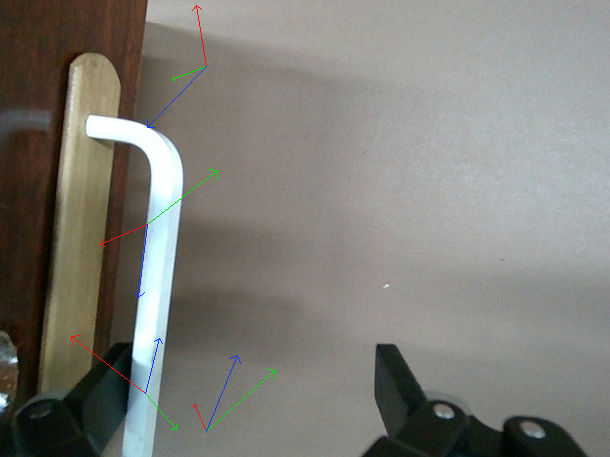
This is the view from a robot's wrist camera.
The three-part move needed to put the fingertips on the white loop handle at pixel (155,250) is 1.3 inches to the left, 2.1 inches up and 1.0 inches back.
